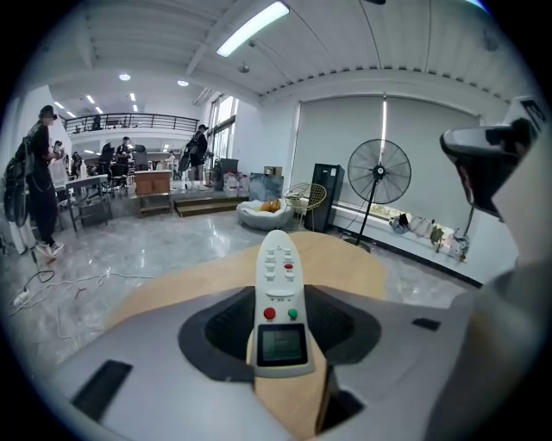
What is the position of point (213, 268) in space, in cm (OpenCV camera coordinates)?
(-21.0, 15.0, 38.3)

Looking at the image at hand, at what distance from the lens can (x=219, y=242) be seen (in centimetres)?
139.4

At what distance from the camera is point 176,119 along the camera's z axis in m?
4.13

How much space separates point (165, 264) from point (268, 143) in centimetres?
310.0

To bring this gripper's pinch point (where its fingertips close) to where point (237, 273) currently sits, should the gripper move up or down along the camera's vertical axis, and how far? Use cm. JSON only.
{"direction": "down", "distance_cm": 10.8}

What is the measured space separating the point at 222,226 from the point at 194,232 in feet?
1.38

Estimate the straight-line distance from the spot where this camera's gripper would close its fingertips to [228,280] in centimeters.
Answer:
30.7

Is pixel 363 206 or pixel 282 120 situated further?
pixel 282 120

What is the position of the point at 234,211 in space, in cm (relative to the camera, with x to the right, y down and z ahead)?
(-89.2, -21.5, 254.3)

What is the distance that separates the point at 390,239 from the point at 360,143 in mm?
1691

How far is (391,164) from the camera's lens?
1.19 metres

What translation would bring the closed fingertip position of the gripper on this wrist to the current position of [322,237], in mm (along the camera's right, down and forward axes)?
(249, 37, 630)

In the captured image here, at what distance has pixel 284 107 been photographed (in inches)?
93.13

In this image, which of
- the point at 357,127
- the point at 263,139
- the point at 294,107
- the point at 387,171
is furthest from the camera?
the point at 263,139

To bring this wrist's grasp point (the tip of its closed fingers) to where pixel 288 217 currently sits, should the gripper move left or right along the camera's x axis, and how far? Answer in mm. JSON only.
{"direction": "right", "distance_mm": 138}

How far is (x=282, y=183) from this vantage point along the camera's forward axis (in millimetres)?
2747

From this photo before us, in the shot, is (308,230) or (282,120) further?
(282,120)

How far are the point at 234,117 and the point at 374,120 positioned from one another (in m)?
4.46

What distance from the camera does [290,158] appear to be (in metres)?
2.66

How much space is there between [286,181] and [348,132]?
160.6 centimetres

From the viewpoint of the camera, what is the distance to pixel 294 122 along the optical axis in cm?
239.4

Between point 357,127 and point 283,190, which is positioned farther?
point 283,190

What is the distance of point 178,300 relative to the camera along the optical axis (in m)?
0.25

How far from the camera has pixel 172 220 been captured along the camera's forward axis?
5.597 feet

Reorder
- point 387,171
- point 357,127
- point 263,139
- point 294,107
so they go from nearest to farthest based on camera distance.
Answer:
point 387,171, point 357,127, point 294,107, point 263,139

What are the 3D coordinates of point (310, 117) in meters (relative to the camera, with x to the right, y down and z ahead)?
(0.683, -2.202, 2.257)

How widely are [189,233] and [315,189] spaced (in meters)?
1.83
